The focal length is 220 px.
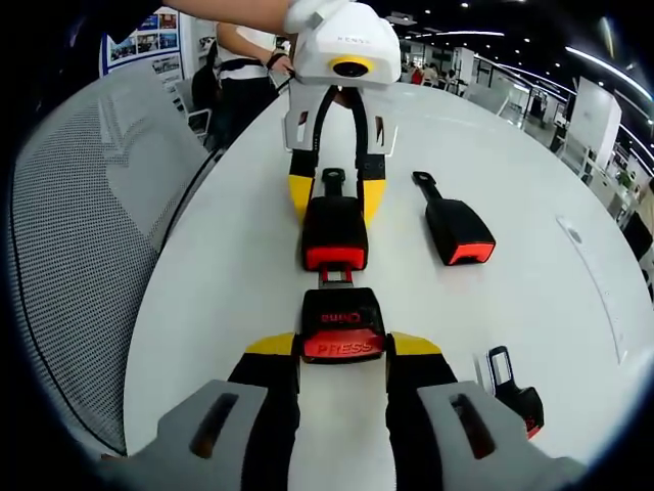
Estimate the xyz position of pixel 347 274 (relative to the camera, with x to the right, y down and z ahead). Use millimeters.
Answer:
(10, 23, 161)

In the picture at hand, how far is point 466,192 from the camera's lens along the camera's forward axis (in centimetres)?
25.3

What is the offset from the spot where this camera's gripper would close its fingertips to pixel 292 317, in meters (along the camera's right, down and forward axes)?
(-0.034, -0.009, 0.021)

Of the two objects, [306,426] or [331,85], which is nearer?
[306,426]

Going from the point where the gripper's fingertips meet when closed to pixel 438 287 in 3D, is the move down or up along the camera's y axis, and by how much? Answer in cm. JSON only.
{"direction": "up", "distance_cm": 2.5}

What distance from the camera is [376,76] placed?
0.387 ft

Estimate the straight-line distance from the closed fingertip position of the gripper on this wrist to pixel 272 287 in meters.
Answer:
0.070

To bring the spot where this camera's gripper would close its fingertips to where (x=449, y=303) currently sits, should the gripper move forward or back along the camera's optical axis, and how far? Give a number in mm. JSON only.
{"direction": "forward", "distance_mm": 25}

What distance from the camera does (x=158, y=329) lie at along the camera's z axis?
0.422 feet

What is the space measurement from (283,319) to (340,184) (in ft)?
0.541

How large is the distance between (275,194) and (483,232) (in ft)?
0.735

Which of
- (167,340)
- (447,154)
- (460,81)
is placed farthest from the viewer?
(460,81)

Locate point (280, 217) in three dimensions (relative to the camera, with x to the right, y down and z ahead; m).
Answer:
(-0.056, -0.027, 0.218)

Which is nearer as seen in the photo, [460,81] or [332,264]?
[332,264]

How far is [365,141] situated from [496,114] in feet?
4.123

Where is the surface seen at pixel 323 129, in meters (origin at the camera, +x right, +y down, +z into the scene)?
(-0.023, -0.234, 0.403)

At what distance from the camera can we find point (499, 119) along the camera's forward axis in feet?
2.225

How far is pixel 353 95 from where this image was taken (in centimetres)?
15.6

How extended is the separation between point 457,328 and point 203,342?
19.1 cm

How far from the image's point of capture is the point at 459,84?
9.150 feet

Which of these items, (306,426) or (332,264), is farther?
(332,264)

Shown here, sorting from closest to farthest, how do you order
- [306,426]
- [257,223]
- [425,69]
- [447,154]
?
[306,426], [257,223], [447,154], [425,69]

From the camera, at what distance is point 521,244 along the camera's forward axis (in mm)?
190

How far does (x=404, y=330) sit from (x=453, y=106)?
959 millimetres

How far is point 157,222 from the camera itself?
0.215 metres

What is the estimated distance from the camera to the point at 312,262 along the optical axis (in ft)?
0.534
